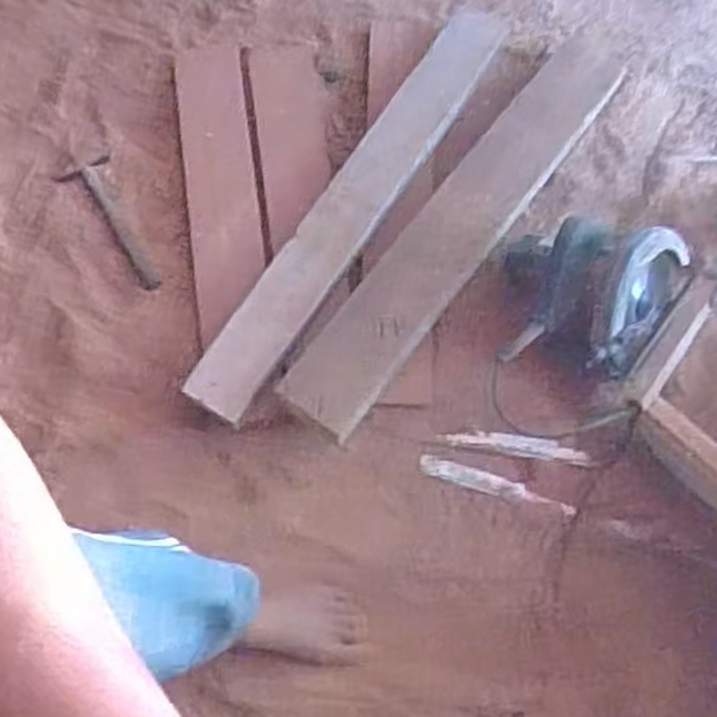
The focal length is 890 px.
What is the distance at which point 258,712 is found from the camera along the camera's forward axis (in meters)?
1.161

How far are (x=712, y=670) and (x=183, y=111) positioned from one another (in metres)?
1.064

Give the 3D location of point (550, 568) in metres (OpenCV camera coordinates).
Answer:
(0.253, 0.276, 1.179)

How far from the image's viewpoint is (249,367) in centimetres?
117.0

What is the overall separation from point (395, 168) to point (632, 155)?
12.91 inches

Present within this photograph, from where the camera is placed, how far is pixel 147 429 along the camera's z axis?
4.100 ft

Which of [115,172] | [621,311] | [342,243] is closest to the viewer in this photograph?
[621,311]

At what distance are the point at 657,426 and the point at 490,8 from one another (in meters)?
0.642

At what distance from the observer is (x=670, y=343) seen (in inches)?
44.00

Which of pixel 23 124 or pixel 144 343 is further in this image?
pixel 23 124

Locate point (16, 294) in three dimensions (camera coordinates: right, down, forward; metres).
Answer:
(-0.499, -0.094, 1.301)

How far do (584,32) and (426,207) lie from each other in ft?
1.188

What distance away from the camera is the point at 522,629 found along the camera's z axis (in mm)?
1172

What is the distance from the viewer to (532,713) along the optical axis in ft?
3.722

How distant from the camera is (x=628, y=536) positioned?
1.153 meters

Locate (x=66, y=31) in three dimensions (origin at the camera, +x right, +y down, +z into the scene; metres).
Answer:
(-0.482, -0.540, 1.463)

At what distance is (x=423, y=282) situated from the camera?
1.162 m

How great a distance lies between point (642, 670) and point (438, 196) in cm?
65.7

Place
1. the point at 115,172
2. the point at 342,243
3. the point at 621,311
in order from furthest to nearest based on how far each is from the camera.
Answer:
the point at 115,172 > the point at 342,243 > the point at 621,311

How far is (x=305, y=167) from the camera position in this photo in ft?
4.329

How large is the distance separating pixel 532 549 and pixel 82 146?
88.4cm

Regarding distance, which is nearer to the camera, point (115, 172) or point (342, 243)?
point (342, 243)
